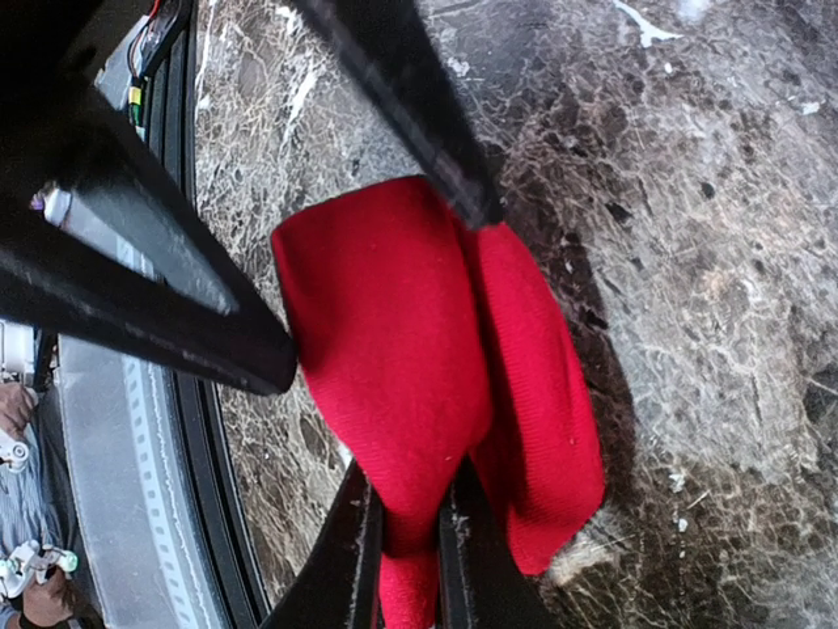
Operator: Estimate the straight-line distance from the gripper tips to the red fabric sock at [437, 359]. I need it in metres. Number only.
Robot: 0.026
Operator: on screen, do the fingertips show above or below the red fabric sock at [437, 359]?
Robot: below
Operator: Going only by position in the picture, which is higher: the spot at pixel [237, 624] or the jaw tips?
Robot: the jaw tips
